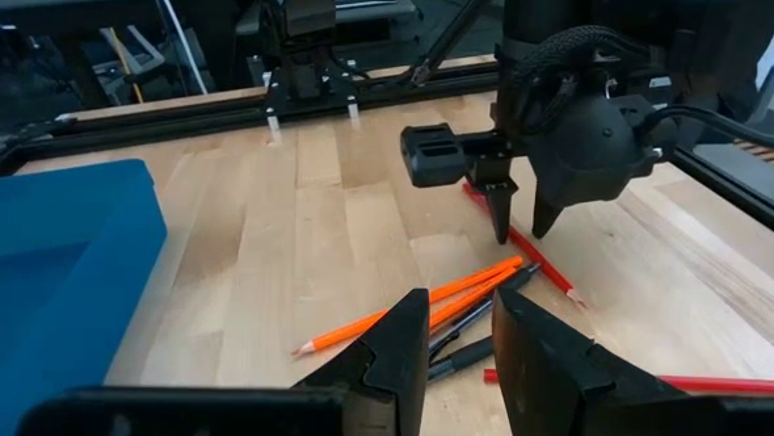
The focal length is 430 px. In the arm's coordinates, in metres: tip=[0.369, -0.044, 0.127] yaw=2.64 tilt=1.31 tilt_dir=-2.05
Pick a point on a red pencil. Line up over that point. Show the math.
Red pencil: pixel (739, 385)
Where the gripper would land: below the image
Offset right in the image ≈ 0.151 m
Offset up in the image ≈ 0.061 m
Image right, in the arm's axes = (cos(yaw), sin(yaw)) = (cos(2.64), sin(2.64)) = (-0.877, 0.481)
Image up, in the arm's axes = (-sin(yaw), cos(yaw)) = (-0.481, -0.877)
Move = offset right × image right + offset up × image up = 0.151 × (-0.877, 0.481) + 0.061 × (-0.481, -0.877) = (-0.162, 0.019) m
Target = tip + move = (0.369, -0.044) + (-0.162, 0.019) = (0.207, -0.025) m
Distance to move = √((-0.162)² + 0.019²) = 0.163 m
Already lined up (within 0.02 m)? 0.163 ≥ 0.02, so no
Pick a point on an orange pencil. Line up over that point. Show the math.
Orange pencil: pixel (500, 268)
Where the gripper would land: below the image
Offset right in the image ≈ 0.036 m
Offset up in the image ≈ 0.160 m
Image right, in the arm's axes = (cos(yaw), sin(yaw)) = (cos(2.64), sin(2.64)) = (-0.877, 0.481)
Image up, in the arm's axes = (-sin(yaw), cos(yaw)) = (-0.481, -0.877)
Move = offset right × image right + offset up × image up = 0.036 × (-0.877, 0.481) + 0.160 × (-0.481, -0.877) = (-0.109, -0.123) m
Target = tip + move = (0.369, -0.044) + (-0.109, -0.123) = (0.260, -0.167) m
Distance to move = √((-0.109)² + (-0.123)²) = 0.164 m
Already lined up (within 0.02 m)? 0.164 ≥ 0.02, so no
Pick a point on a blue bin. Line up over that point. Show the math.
Blue bin: pixel (83, 227)
Where the gripper would land: below the image
Offset right in the image ≈ -0.323 m
Offset up in the image ≈ 0.230 m
Image right, in the arm's axes = (cos(yaw), sin(yaw)) = (cos(2.64), sin(2.64)) = (-0.877, 0.481)
Image up, in the arm's axes = (-sin(yaw), cos(yaw)) = (-0.481, -0.877)
Move = offset right × image right + offset up × image up = -0.323 × (-0.877, 0.481) + 0.230 × (-0.481, -0.877) = (0.173, -0.357) m
Target = tip + move = (0.369, -0.044) + (0.173, -0.357) = (0.542, -0.401) m
Distance to move = √(0.173² + (-0.357)²) = 0.397 m
Already lined up (within 0.02 m)? 0.397 ≥ 0.02, so no
